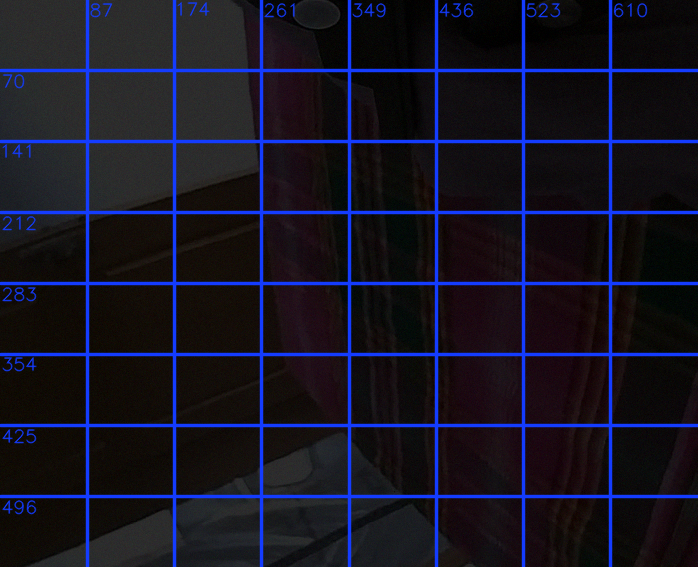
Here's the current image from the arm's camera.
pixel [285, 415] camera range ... 1.99 metres
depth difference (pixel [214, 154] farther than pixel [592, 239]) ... 1.47 metres
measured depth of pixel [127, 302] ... 1.49 metres
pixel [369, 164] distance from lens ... 0.40 metres
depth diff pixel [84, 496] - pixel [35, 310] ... 0.32 metres
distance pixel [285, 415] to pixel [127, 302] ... 0.73 metres
